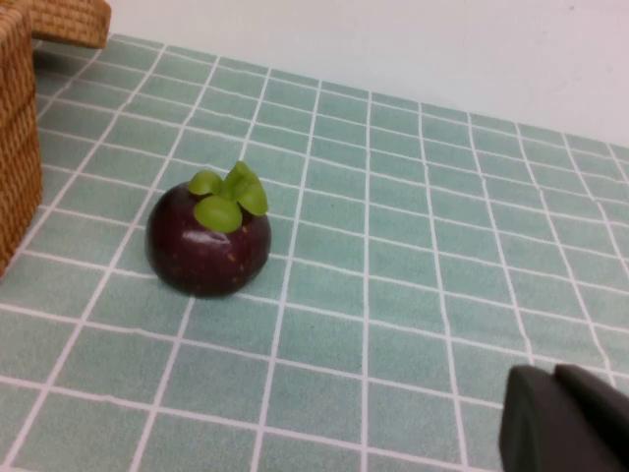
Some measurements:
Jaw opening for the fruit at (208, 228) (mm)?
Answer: 64
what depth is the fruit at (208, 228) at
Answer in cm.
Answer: 29.1
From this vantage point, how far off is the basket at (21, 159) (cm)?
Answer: 31.0
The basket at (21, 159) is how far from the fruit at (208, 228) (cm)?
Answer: 10.8
